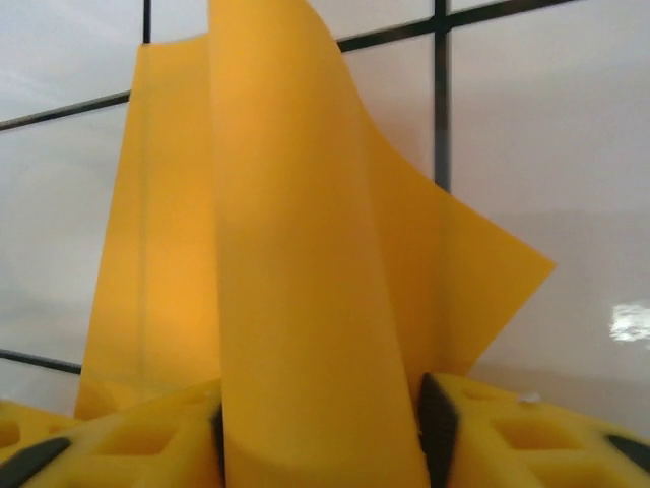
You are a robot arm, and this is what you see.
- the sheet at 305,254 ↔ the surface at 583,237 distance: 5.8 cm
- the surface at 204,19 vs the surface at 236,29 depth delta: 5.0 cm
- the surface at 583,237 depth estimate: 8.2 cm
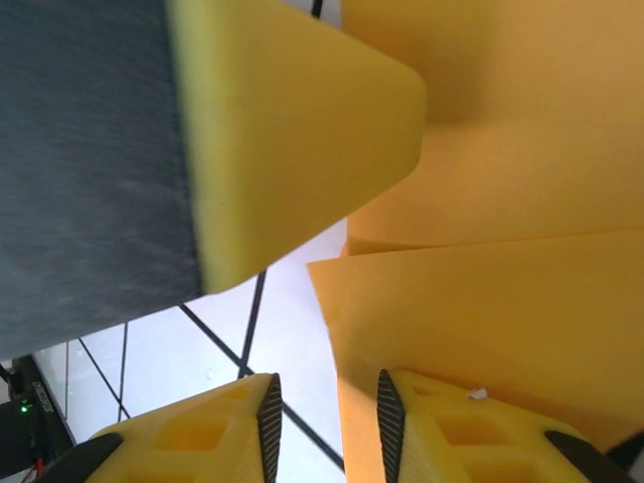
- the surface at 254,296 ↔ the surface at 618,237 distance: 10.4 cm
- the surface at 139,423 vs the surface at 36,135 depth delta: 3.2 cm
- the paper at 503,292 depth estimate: 7.6 cm
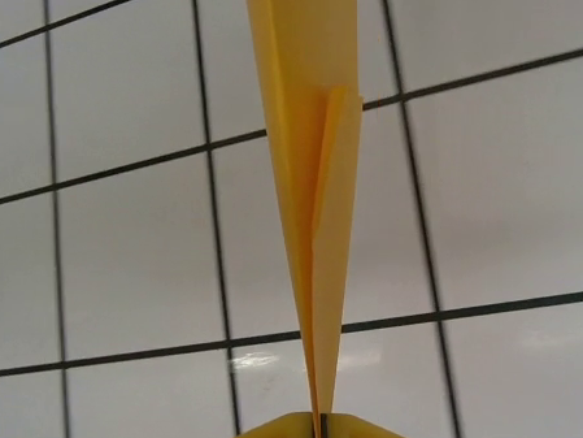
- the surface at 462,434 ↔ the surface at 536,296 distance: 6.4 cm
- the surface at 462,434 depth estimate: 20.3 cm
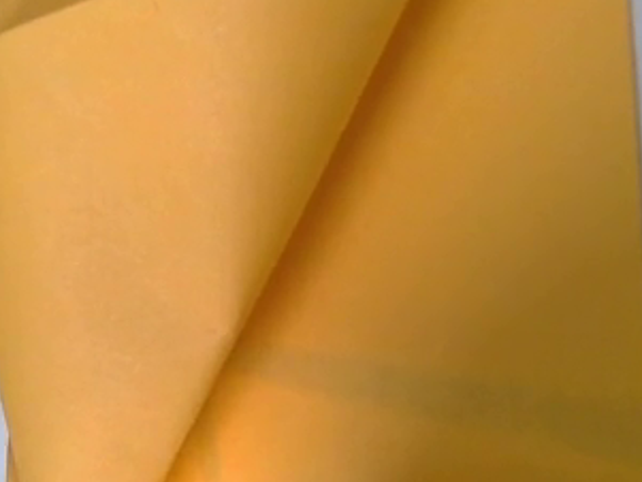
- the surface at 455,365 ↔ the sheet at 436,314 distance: 0.5 cm
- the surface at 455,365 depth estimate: 7.4 cm
